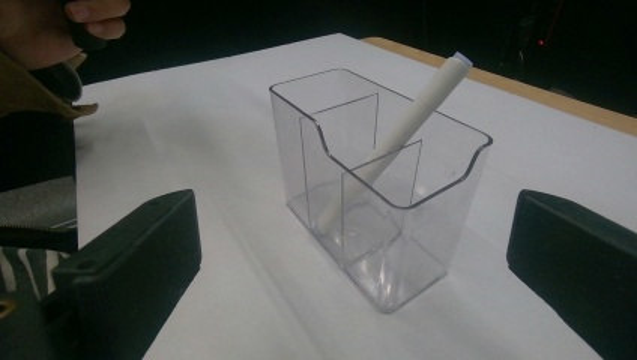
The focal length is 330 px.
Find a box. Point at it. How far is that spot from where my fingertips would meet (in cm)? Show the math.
Where the fingertips would meet: at (343, 198), depth ≈ 11.2 cm
Box: at (388, 234), depth ≈ 15.3 cm
Ahead = object depth - fingertip depth = 15.3 - 11.2 = 4.1 cm
Right of the fingertips ≈ 2.4 cm
Down from the fingertips ≈ 1.9 cm
Straight-line distance = √(ahead² + right² + down²) = √(4.1² + 2.4² + 1.9²) = 5.1 cm
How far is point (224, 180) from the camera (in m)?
0.303
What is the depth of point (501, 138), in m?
0.349
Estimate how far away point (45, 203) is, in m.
1.301
